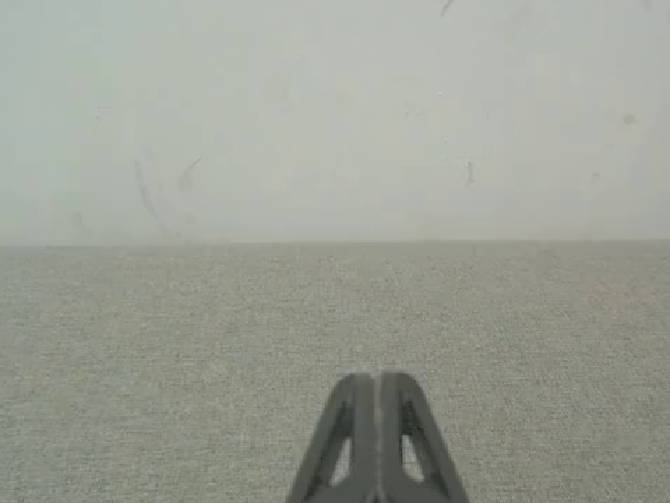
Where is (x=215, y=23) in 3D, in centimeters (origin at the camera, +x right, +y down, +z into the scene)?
(-8.7, -16.6, 52.0)

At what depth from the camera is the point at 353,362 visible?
306 mm

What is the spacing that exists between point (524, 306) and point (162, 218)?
0.359 metres

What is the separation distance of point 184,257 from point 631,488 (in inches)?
11.43

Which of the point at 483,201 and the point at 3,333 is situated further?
the point at 483,201

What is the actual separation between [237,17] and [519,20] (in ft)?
0.686

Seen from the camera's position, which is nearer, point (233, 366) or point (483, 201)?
point (233, 366)

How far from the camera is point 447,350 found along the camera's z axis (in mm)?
308

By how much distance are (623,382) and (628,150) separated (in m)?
0.345

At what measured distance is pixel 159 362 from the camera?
0.325 metres

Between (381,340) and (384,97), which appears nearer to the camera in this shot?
(381,340)

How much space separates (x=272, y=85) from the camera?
0.542 metres

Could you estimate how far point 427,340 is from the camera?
31.8 centimetres

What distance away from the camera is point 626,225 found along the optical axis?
23.44 inches

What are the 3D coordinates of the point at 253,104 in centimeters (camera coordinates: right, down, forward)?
(-6.3, -11.4, 54.8)

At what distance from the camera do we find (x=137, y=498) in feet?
0.824

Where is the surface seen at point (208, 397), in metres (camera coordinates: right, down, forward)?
(-0.054, 0.063, 0.297)

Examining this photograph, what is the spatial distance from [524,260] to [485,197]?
21.4 cm

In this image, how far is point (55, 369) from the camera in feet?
1.077

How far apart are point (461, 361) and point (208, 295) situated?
0.491 feet

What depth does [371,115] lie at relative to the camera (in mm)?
552
